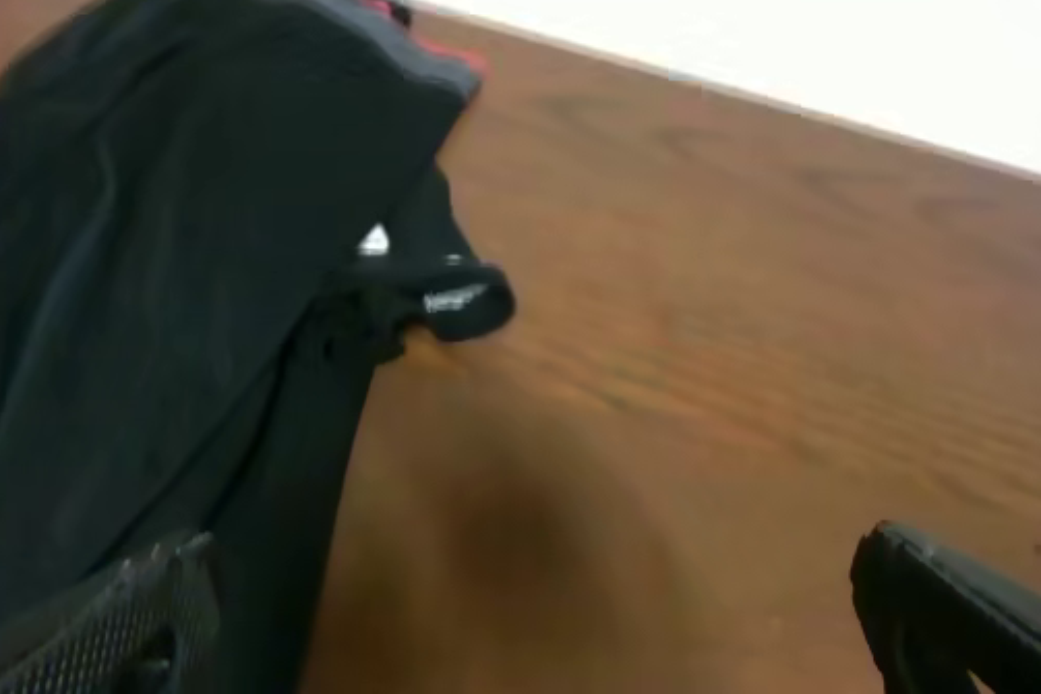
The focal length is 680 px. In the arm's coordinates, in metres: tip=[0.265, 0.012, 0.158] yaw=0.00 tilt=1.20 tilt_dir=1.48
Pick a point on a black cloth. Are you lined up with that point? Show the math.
Black cloth: pixel (125, 259)
Going straight down, the gripper lands: below the picture
Gap right in the picture ≈ -0.151 m
Gap up in the picture ≈ 0.173 m
Picture right, in the arm's axes = (cos(yaw), sin(yaw)) = (cos(0.00), sin(0.00)) = (1.000, 0.000)
Picture up, in the arm's axes = (-sin(yaw), cos(yaw)) = (0.000, 1.000)
Move = gap right × picture right + gap up × picture up = -0.151 × (1.000, 0.000) + 0.173 × (0.000, 1.000) = (-0.151, 0.173) m
Goal = tip + move = (0.265, 0.012) + (-0.151, 0.173) = (0.114, 0.185) m
Distance to move = √((-0.151)² + 0.173²) = 0.230 m
Lined up (within 0.02 m)? 0.230 ≥ 0.02, so no
